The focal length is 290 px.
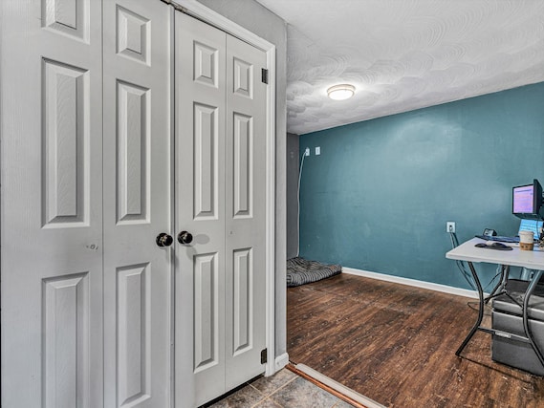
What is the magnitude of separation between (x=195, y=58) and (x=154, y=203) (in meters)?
0.73

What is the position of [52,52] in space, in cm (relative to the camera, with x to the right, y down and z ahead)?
(-77, -53, 99)

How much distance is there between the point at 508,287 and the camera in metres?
2.17

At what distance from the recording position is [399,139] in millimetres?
3813

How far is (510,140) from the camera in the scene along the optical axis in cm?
304

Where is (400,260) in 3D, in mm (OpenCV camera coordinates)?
(1685, 743, 3829)

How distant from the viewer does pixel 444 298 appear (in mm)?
3244

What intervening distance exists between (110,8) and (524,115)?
3.67 m

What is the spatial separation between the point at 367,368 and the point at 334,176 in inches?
119

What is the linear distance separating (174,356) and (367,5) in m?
2.21

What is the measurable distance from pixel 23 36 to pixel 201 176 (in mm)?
798

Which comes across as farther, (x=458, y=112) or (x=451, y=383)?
(x=458, y=112)

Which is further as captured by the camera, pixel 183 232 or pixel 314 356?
pixel 314 356

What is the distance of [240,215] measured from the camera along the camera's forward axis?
1612 mm

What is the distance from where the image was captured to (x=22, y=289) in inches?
37.4

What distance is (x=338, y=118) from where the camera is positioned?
4026 millimetres

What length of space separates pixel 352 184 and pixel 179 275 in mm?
3425

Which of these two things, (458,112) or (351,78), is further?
(458,112)

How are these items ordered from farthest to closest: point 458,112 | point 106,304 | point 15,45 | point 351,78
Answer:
1. point 458,112
2. point 351,78
3. point 106,304
4. point 15,45

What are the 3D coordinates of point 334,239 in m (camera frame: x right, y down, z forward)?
(0.97, 0.55, 4.52)

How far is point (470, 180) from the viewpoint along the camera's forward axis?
3.28 meters

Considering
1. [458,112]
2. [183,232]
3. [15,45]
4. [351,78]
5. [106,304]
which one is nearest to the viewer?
[15,45]

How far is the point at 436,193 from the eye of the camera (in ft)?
11.6
